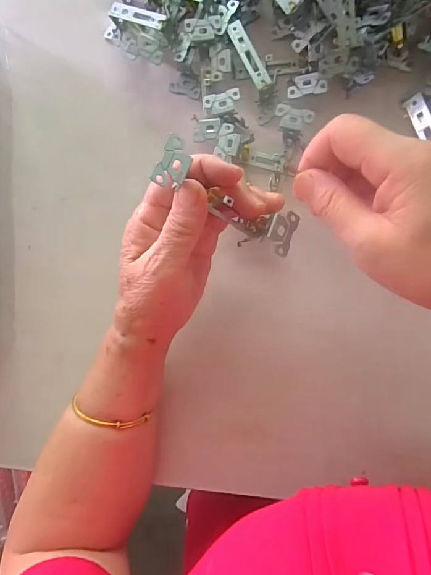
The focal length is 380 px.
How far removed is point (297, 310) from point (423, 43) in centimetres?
24.4

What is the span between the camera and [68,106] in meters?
0.39

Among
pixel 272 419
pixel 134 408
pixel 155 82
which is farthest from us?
pixel 155 82

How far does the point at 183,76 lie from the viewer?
373mm

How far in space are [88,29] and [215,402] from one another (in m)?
0.41

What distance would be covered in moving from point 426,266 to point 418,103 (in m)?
0.19

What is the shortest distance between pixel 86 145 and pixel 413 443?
16.14 inches

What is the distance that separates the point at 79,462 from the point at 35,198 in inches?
10.24

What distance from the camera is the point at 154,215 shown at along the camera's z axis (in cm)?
25.6

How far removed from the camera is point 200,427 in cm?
35.4

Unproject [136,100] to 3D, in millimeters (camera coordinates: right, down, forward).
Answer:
(-78, -186, 381)

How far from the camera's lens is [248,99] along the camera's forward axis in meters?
0.35

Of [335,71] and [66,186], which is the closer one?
[335,71]

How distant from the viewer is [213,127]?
343mm

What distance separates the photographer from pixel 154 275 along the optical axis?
24.8 cm

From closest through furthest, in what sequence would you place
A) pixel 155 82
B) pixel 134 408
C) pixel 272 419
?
1. pixel 134 408
2. pixel 272 419
3. pixel 155 82

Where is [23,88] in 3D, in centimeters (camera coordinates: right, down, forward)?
(-20.5, -21.2, 40.8)

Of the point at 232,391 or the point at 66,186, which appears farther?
the point at 66,186

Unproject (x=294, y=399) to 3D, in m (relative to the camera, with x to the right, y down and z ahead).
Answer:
(0.069, 0.098, 0.337)

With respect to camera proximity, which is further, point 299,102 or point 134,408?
point 299,102

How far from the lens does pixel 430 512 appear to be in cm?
21.7

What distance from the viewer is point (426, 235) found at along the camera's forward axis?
183 millimetres

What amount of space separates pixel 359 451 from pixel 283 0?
376mm
